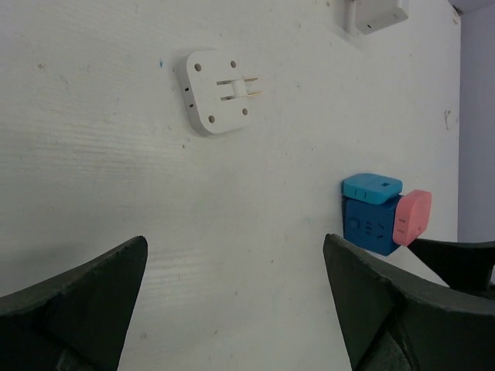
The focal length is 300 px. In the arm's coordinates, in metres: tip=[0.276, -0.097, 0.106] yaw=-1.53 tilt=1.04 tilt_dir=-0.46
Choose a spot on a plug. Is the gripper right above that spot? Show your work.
Plug: at (215, 90)
Going straight down, the gripper lands at: (156, 222)
Error right in the image ≈ 0.040 m
Error up in the image ≈ 0.102 m
Image right, in the arm's axes = (cos(yaw), sin(yaw)) = (cos(-1.53), sin(-1.53)) = (0.041, -0.999)
Image up, in the arm's axes = (-sin(yaw), cos(yaw)) = (0.999, 0.041)
Move = error right × image right + error up × image up = 0.040 × (0.041, -0.999) + 0.102 × (0.999, 0.041) = (0.104, -0.036) m
New position = tip + move = (0.276, -0.097) + (0.104, -0.036) = (0.380, -0.133) m
Length of the move = √(0.104² + (-0.036)²) = 0.110 m
Lined up (within 0.02 m)? 0.110 ≥ 0.02, so no
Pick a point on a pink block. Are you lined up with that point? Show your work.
Pink block: at (414, 205)
Going straight down, the gripper lands at: (156, 222)
Error right in the image ≈ 0.253 m
Error up in the image ≈ 0.009 m
Image right, in the arm's axes = (cos(yaw), sin(yaw)) = (cos(-1.53), sin(-1.53)) = (0.041, -0.999)
Image up, in the arm's axes = (-sin(yaw), cos(yaw)) = (0.999, 0.041)
Move = error right × image right + error up × image up = 0.253 × (0.041, -0.999) + 0.009 × (0.999, 0.041) = (0.019, -0.252) m
New position = tip + move = (0.276, -0.097) + (0.019, -0.252) = (0.295, -0.349) m
Length of the move = √(0.019² + (-0.252)²) = 0.253 m
Lined up (within 0.02 m)? 0.253 ≥ 0.02, so no
